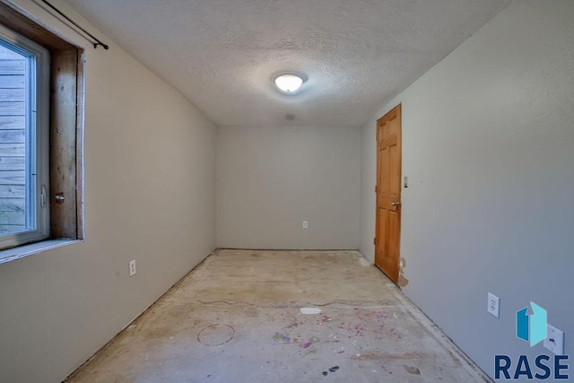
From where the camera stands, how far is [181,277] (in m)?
2.95

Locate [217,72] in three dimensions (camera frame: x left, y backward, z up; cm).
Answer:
(61, -225, 105)

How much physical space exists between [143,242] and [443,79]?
9.10 ft

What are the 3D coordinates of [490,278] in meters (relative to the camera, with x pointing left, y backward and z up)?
(-1.20, -1.50, -0.51)

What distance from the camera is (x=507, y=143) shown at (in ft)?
4.56

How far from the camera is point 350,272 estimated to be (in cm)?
326

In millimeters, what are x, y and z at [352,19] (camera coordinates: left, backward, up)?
(-391, -1513, 1021)

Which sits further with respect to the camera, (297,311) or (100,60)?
(297,311)

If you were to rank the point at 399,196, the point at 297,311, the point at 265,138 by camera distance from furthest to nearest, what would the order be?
the point at 265,138, the point at 399,196, the point at 297,311

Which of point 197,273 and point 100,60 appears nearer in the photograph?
point 100,60

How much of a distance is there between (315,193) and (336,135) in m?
1.02

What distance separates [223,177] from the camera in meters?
4.29

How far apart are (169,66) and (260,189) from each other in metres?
2.42

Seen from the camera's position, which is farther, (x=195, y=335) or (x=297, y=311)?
(x=297, y=311)

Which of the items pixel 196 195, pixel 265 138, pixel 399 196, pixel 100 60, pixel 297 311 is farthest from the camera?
pixel 265 138

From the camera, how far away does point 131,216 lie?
6.65 ft

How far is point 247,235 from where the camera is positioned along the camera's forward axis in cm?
431

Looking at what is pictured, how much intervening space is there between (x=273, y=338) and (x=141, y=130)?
1950 millimetres

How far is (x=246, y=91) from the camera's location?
8.86 ft

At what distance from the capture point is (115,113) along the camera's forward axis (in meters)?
1.82

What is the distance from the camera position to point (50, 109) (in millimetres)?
1521

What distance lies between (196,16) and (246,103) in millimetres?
1617

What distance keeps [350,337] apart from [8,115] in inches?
97.1
